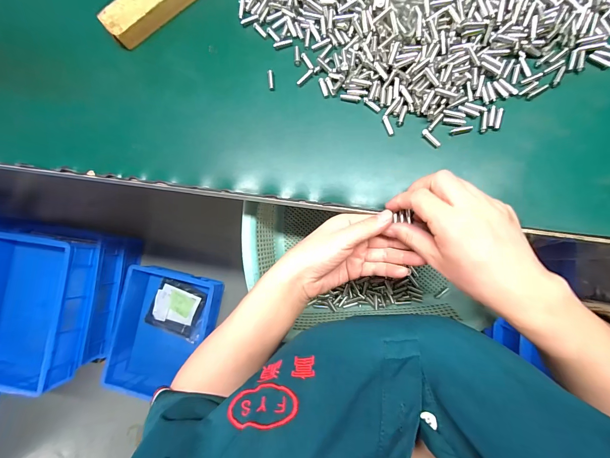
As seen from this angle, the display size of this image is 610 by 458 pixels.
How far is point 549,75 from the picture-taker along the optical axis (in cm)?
29.8

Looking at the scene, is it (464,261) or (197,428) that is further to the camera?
(464,261)

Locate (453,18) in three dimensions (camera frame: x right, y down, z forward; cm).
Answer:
(14.7, -20.8, 29.9)

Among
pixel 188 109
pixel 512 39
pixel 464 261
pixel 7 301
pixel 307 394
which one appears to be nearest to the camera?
pixel 307 394

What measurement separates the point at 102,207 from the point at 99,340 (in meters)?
0.575

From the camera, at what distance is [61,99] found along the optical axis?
362 millimetres

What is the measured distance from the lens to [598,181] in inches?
11.04

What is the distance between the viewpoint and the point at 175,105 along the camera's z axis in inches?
13.98

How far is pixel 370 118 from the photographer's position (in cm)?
31.6

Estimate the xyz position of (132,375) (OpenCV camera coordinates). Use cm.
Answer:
(-60.0, 50.7, 105.1)

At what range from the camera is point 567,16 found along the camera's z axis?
29.2cm

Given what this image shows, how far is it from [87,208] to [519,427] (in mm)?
1506

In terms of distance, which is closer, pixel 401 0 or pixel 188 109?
pixel 401 0

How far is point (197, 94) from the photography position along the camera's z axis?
0.353m

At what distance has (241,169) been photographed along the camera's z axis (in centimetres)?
32.7

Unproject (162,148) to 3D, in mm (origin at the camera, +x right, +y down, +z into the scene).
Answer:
(-165, -93, 349)

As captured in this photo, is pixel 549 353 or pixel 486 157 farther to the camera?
pixel 486 157

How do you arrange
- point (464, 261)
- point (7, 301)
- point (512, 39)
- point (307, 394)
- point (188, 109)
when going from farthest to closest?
1. point (7, 301)
2. point (188, 109)
3. point (512, 39)
4. point (464, 261)
5. point (307, 394)

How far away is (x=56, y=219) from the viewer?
1.215m

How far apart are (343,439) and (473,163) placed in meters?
0.271

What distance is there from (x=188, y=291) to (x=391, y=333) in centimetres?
96.0

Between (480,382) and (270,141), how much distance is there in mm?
280

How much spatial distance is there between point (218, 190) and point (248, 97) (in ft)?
0.366
